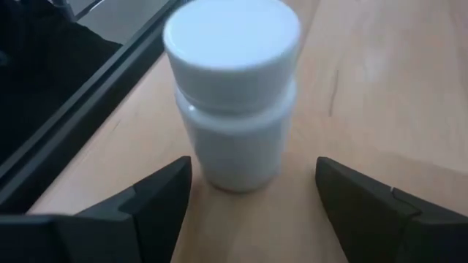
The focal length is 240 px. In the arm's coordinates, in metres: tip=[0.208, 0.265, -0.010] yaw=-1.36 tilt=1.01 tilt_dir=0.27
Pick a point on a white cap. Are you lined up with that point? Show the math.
White cap: pixel (231, 37)
Spot straight below the gripper: (256, 171)
Gap right in the image ≈ -0.004 m
Gap up in the image ≈ 0.003 m
Image right, in the arm's axes = (cos(yaw), sin(yaw)) = (cos(-1.36), sin(-1.36)) = (0.209, -0.978)
Image up, in the arm's axes = (-sin(yaw), cos(yaw)) = (0.978, 0.209)
Move = gap right · image right + gap up · image up = -0.004 · (0.209, -0.978) + 0.003 · (0.978, 0.209) = (0.002, 0.005) m
Target = tip + move = (0.208, 0.265) + (0.002, 0.005) = (0.210, 0.270) m
Length of the move = √(0.002² + 0.005²) = 0.005 m
Lined up (within 0.02 m)? 0.005 < 0.02, so yes
